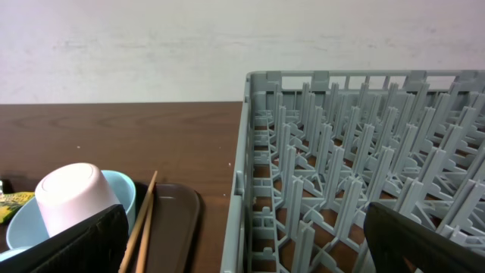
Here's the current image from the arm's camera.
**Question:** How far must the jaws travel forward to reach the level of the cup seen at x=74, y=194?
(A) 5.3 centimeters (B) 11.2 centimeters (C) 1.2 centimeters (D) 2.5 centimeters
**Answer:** (B) 11.2 centimeters

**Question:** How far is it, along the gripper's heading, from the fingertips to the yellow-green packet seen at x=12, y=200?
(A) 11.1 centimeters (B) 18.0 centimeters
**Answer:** (B) 18.0 centimeters

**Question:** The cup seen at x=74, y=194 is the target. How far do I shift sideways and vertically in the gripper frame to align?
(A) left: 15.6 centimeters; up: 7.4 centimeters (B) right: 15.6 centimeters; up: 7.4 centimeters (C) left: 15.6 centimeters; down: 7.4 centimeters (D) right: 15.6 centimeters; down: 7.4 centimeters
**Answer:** (C) left: 15.6 centimeters; down: 7.4 centimeters

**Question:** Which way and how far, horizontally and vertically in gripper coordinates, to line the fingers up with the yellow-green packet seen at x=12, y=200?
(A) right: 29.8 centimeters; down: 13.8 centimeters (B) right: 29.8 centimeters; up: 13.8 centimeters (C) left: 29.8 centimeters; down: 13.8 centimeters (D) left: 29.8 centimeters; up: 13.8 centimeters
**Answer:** (C) left: 29.8 centimeters; down: 13.8 centimeters

